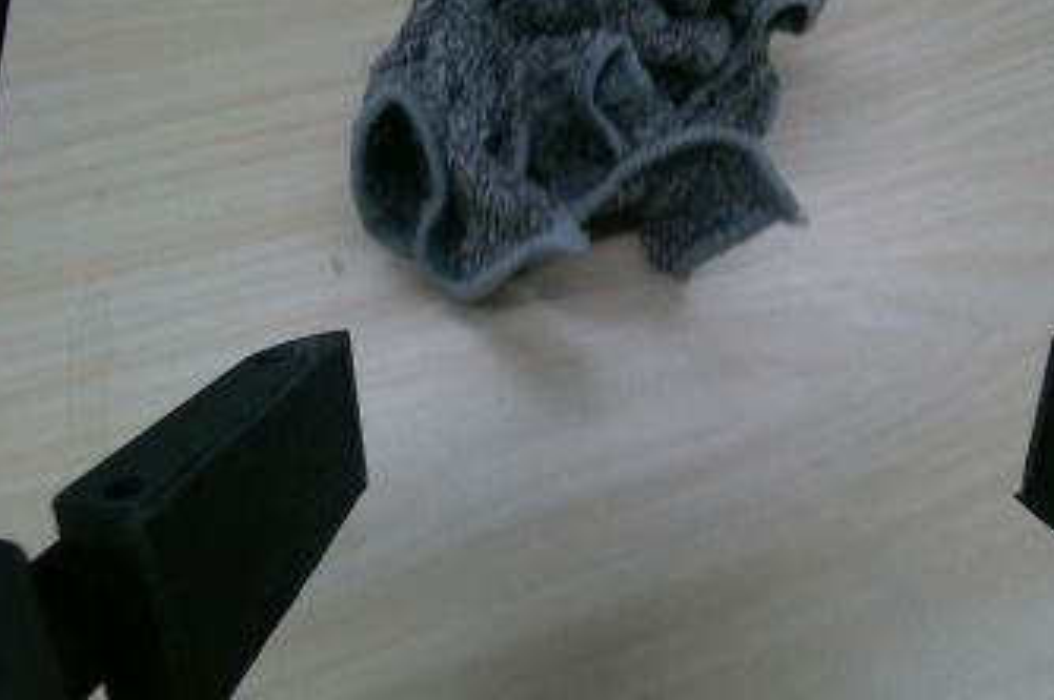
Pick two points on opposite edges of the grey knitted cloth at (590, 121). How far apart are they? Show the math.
Real size ≈ 10.7 cm
Edges: (358, 121), (768, 121)
Size in the image = 768 - 358 = 410 px
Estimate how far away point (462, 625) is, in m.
0.139
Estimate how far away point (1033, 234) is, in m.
0.191
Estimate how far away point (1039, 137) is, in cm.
21.0
